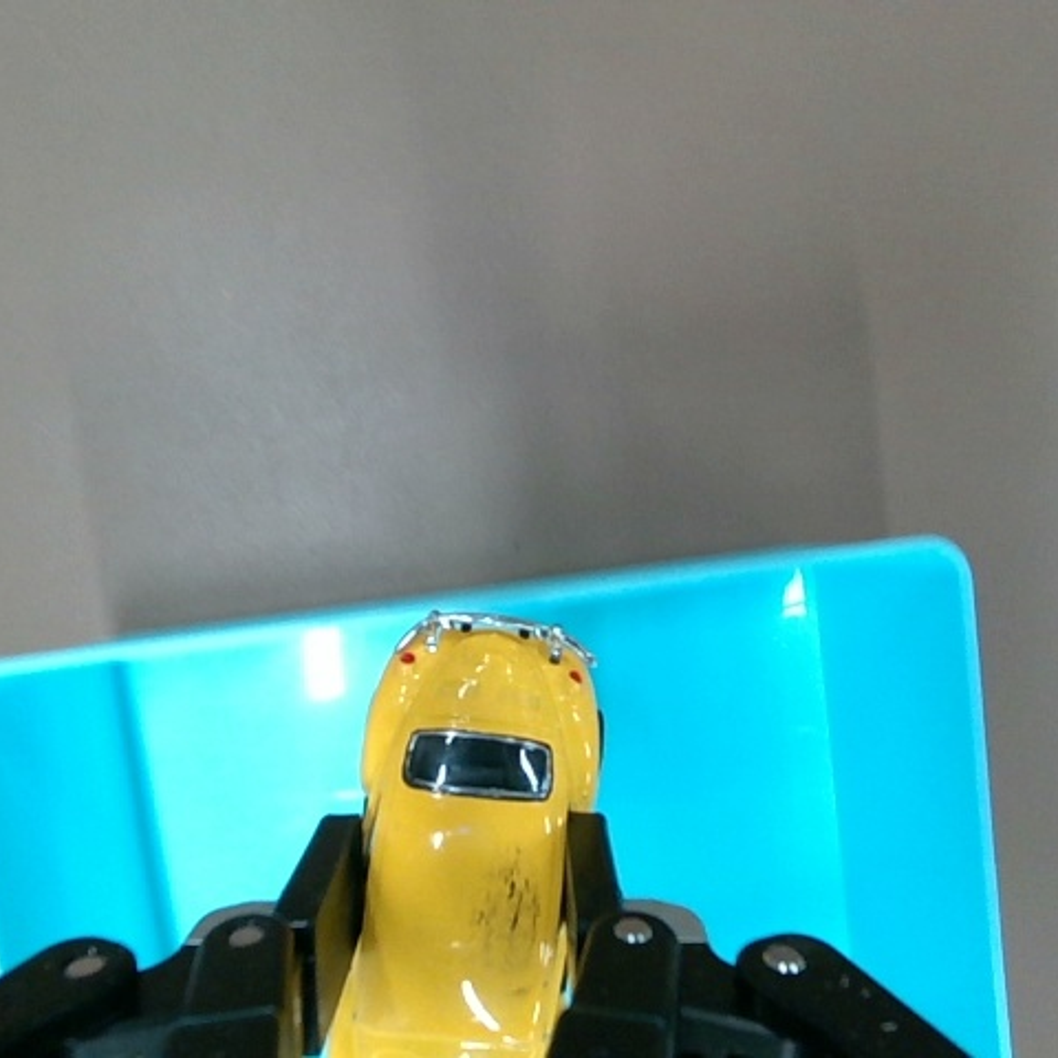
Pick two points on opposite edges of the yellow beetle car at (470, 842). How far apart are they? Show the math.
Real span ~ 3.4 cm
Opposite edges: (364, 830), (566, 854)
Span in the image = sqrt((566 - 364)**2 + (854 - 830)**2) = 203 px
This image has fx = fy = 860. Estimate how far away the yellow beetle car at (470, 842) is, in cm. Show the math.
Distance from the camera = focal length * real span / span in the image = 860 * 3.4 / 203 = 14.4 cm
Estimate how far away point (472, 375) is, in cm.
34.1
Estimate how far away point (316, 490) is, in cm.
34.1
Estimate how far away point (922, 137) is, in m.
0.344
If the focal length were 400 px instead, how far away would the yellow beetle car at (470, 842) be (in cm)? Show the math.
Distance from the camera = focal length * real span / span in the image = 400 * 3.4 / 203 = 6.7 cm
